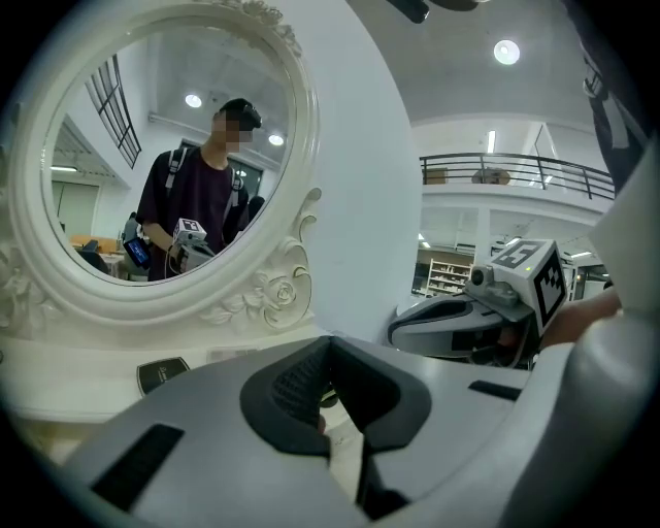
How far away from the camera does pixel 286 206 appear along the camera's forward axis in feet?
0.914

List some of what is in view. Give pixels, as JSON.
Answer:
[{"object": "compact", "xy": [163, 374]}]

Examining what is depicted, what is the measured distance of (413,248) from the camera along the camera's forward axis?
1297mm

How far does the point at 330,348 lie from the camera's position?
99 mm

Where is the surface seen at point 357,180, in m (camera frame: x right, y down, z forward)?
(0.096, -0.272, 0.486)

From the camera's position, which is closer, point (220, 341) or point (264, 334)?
point (220, 341)

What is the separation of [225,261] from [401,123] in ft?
4.516

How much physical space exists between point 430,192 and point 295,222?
3611 millimetres

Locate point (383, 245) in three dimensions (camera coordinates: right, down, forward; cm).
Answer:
(26.7, -7.9, 74.3)

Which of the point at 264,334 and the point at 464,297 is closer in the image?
the point at 464,297

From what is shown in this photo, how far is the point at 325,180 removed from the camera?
37.4 cm

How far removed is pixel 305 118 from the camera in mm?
269

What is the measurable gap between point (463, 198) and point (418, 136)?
2206 mm

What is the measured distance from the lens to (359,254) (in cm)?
57.5

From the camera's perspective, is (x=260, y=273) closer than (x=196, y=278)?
No

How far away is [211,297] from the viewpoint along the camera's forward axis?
20.0 centimetres

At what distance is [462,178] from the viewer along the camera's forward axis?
259.2cm

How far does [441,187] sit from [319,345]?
151.15 inches
